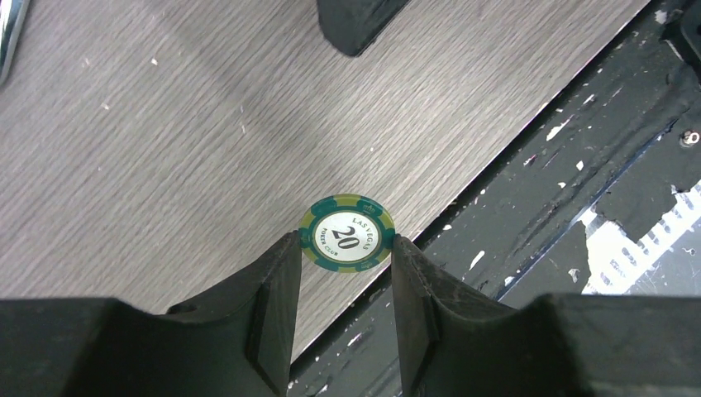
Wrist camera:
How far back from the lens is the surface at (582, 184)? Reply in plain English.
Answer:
Depth: 23 centimeters.
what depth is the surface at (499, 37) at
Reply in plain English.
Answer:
Roughly 21 centimeters.
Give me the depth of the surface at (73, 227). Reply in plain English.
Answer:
That's 19 centimeters.
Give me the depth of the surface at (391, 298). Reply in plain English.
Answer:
The depth is 22 centimeters.
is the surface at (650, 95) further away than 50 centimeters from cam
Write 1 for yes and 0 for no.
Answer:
0
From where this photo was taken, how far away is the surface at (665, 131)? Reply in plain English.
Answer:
Around 23 centimeters.
